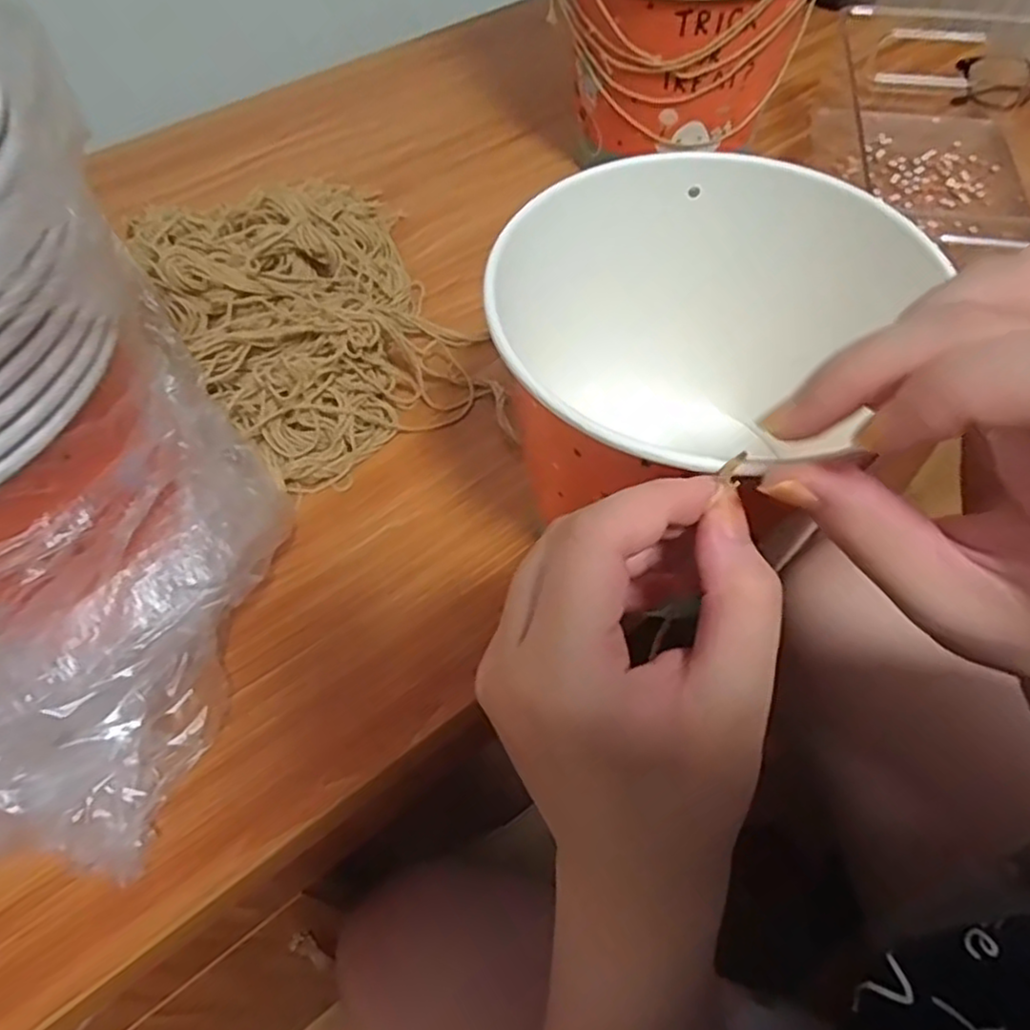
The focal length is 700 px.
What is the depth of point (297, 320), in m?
0.378
